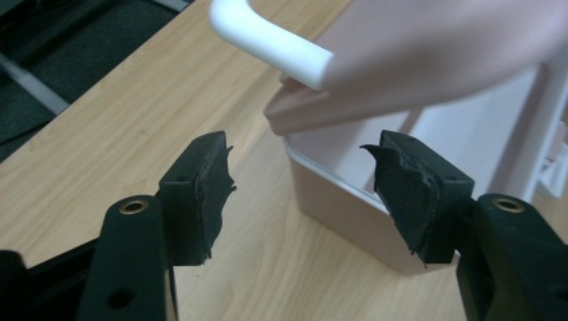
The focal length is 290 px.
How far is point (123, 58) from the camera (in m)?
1.397
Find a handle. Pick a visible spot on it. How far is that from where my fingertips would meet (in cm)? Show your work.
Where the fingertips would meet: pixel (297, 148), depth ≈ 10.8 cm
Handle: pixel (283, 50), depth ≈ 13.1 cm
Forward = object depth - fingertip depth = 13.1 - 10.8 = 2.3 cm
Right of the fingertips ≈ -0.5 cm
Down from the fingertips ≈ -4.5 cm
Total distance = √(forward² + right² + down²) = √(2.3² + (-0.5)² + (-4.5)²) = 5.1 cm
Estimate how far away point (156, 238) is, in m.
0.063
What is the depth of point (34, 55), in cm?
144.5
